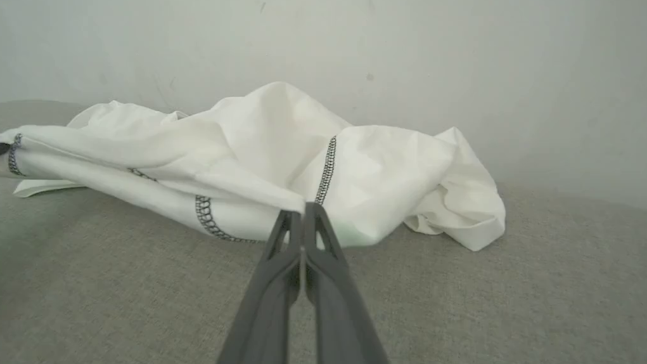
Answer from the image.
distance from pixel (144, 328) to pixel (400, 285), in millimetres? 166 millimetres.
i need the depth for pixel (338, 41)
Report lengths in millimetres. 407 millimetres.
distance camera pixel (144, 328)
Report lengths in millimetres. 183 millimetres.
Find the depth of pixel (400, 285). Report lengths in millimetres. 221 millimetres.
In this picture, how far from the camera is pixel (98, 321), in millimetres? 184 millimetres.
From the camera's viewpoint, is pixel (409, 360) closer in than pixel (625, 144)? Yep.
